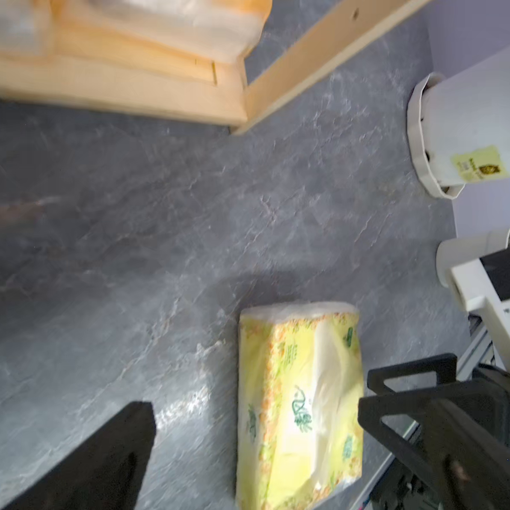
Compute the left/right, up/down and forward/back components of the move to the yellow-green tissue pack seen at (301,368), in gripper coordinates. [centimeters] right by 1.2 centimeters; down by 6.0 centimeters; forward by 7.4 centimeters
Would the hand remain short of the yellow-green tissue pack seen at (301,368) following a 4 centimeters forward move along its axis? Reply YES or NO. YES
